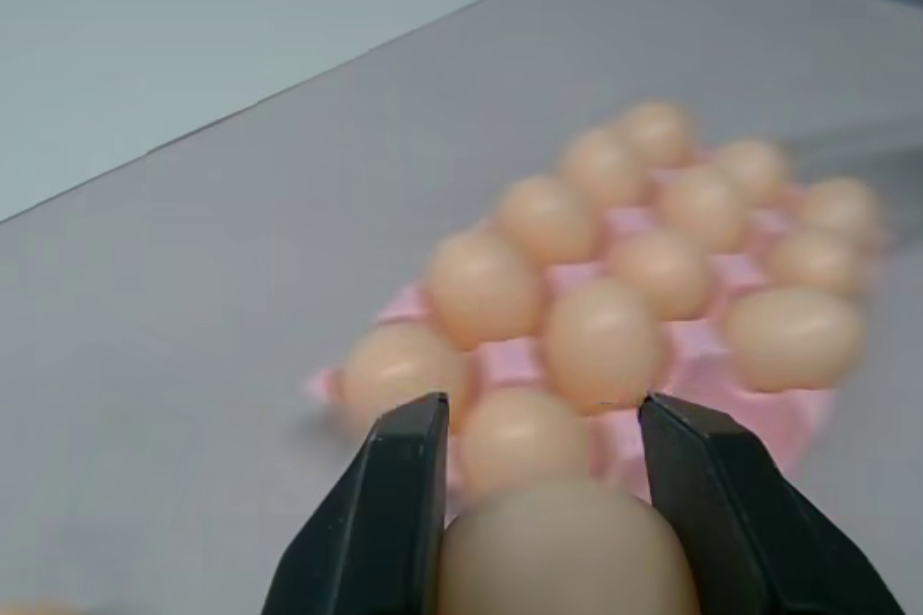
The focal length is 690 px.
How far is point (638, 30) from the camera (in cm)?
47.8
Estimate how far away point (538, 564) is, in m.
0.078
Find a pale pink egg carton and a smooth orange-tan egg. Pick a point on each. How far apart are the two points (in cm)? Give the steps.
Pale pink egg carton: at (783, 418), depth: about 21.8 cm
Smooth orange-tan egg: at (795, 337), depth: about 21.7 cm
Difference in the image plane: about 2.6 cm
Depth difference = 21.8 - 21.7 = 0.1 cm
Total distance = sqrt(difference in the image plane^2 + depth difference^2) = sqrt(2.6^2 + 0.1^2) = 2.6 cm
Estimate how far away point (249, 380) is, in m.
0.234
